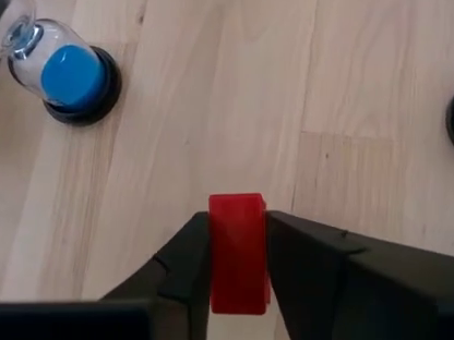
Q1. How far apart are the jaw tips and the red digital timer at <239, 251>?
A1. 11 millimeters

